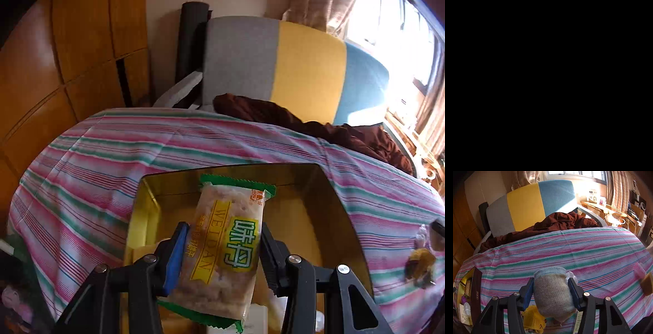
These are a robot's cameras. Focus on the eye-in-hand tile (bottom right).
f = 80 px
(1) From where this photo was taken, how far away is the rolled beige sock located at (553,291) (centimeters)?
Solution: ~8.9 centimeters
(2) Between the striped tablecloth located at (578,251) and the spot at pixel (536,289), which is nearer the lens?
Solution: the spot at pixel (536,289)
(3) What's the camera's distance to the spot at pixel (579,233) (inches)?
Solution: ~12.6 inches
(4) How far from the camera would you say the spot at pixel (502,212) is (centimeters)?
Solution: ~63.3 centimeters
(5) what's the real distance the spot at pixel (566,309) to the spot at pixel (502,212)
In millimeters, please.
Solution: ~997 millimeters
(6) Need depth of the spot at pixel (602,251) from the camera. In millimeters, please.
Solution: ~239 millimeters
